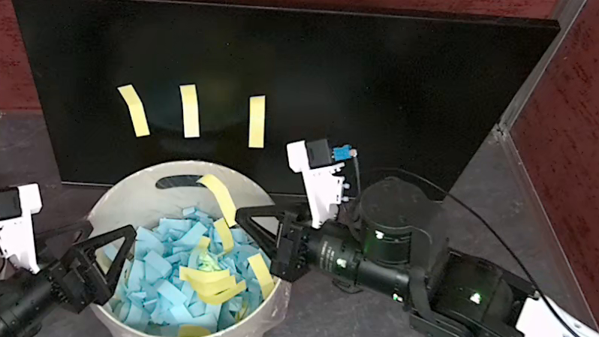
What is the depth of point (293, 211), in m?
0.565
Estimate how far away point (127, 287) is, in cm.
75.2
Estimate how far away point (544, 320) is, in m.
0.458
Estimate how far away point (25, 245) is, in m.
0.553
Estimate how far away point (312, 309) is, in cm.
93.8
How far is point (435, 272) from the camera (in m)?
0.475
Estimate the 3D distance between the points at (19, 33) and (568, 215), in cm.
104.5
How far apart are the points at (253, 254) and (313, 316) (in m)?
0.259
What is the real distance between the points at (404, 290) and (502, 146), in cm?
86.9
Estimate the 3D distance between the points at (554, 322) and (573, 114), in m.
0.746
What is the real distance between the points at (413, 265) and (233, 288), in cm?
28.7
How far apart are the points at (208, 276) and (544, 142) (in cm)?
81.5
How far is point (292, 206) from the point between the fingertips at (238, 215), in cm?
7.9
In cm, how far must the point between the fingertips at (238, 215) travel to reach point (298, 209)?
8.4
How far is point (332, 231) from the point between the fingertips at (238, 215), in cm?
12.2
